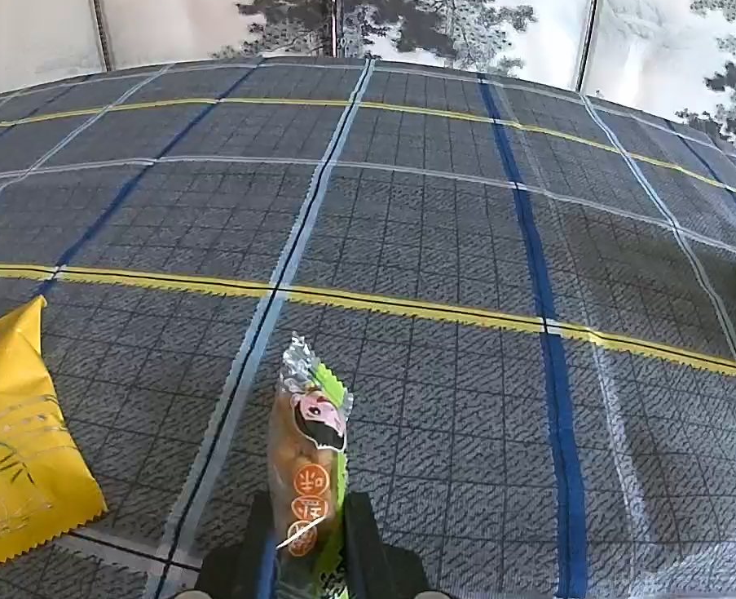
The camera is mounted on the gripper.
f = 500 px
measured depth of the spot at (354, 579) - 84 millimetres
straight-line distance the spot at (351, 335) to the spot at (459, 138) - 196 millimetres
the spot at (201, 115) depth estimate - 333 millimetres
farther one between the spot at (351, 335) and the spot at (210, 27) - The spot at (210, 27)
